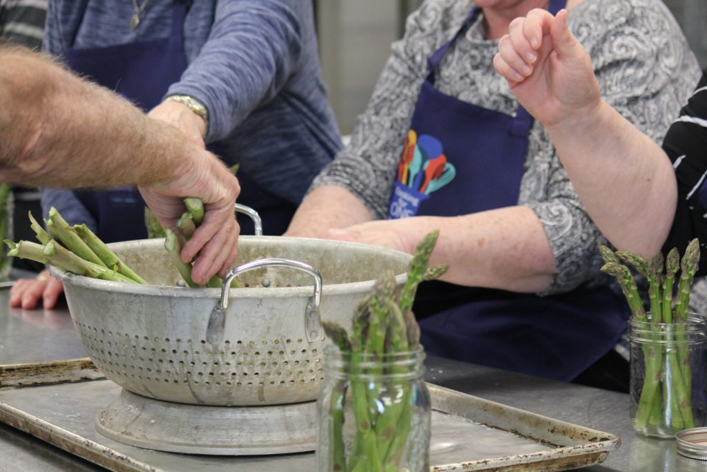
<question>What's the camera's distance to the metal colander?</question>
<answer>From the viewpoint of this photo, the metal colander is 4.6 feet away.</answer>
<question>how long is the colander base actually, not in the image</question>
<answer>Along its longest axis, the colander base measures 0.7 feet.</answer>
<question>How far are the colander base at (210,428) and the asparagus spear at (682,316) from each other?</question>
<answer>The 3D distance between the colander base at (210,428) and the asparagus spear at (682,316) comes to 1.7 feet.</answer>
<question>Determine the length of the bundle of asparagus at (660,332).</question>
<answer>The maximum extent of the bundle of asparagus at (660,332) is roughly 0.6 feet.</answer>
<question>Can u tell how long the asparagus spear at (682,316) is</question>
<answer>Physically, the asparagus spear at (682,316) is about 0.7 feet in length.</answer>
